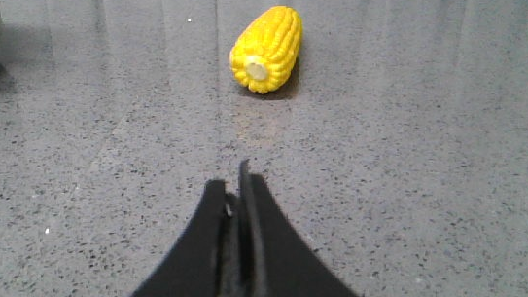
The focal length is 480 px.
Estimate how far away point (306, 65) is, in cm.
45.0
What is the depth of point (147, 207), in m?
0.262
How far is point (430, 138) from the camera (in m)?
0.325
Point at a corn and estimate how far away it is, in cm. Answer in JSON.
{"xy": [267, 48], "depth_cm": 37.2}
